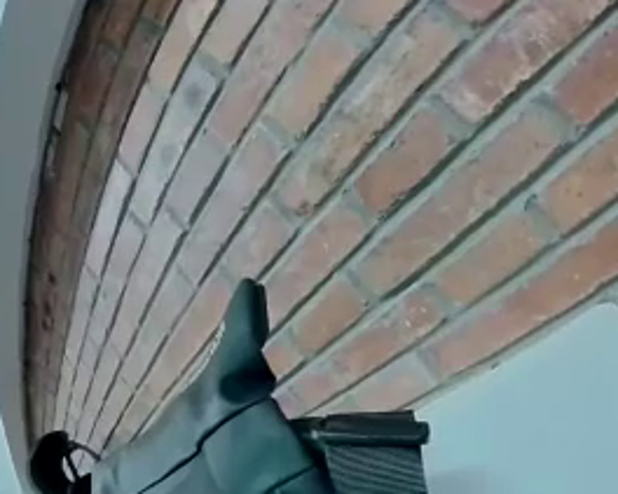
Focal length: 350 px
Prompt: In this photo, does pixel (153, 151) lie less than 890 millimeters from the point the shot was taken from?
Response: yes

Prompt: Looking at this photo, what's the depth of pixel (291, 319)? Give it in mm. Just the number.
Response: 425

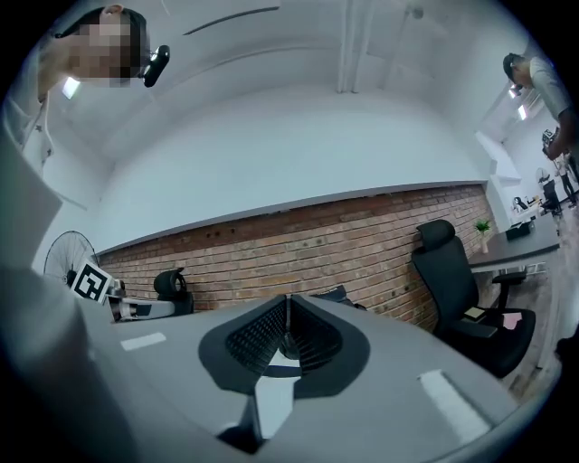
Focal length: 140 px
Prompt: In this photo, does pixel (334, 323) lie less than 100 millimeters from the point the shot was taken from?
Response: yes

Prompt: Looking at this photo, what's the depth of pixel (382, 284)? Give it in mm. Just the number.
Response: 687

